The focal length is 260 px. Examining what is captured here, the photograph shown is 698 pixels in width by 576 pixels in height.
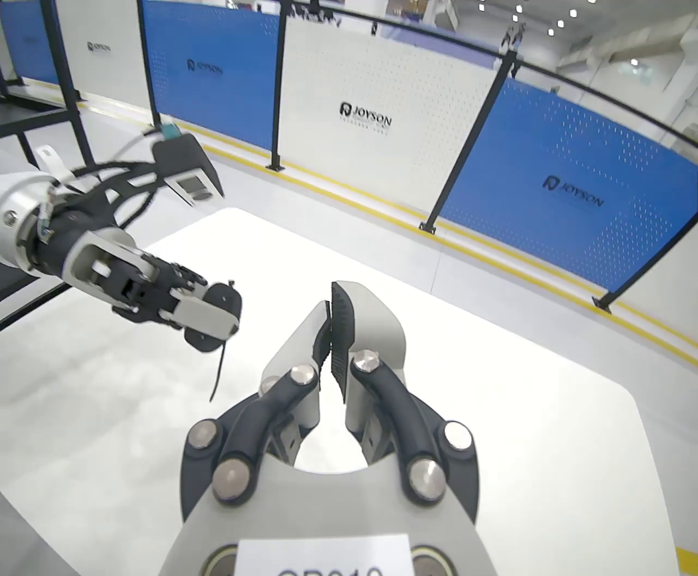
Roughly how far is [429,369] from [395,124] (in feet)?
4.154

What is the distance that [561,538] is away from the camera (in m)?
0.291

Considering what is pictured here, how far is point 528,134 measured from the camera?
3.759 ft

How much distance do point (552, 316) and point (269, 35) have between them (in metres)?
2.336

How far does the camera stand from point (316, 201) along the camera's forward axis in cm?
180.7

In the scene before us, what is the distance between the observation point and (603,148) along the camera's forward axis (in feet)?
3.556

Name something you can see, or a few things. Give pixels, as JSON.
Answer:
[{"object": "zip tie", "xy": [218, 377]}]

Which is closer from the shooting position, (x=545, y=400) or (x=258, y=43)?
(x=545, y=400)

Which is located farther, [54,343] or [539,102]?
[539,102]

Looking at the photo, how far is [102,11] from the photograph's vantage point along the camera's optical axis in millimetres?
1425

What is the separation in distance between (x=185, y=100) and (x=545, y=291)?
2.740m

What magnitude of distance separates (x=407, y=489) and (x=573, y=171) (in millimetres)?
1616

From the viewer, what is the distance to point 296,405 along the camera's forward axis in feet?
0.244

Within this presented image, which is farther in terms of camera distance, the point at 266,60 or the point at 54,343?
the point at 266,60

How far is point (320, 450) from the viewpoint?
1.024 ft

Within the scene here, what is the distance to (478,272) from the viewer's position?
1.898 meters

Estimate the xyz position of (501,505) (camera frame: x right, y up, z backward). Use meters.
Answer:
(0.194, -0.272, -0.308)

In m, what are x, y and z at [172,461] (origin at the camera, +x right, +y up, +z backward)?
(-0.176, -0.187, -0.270)
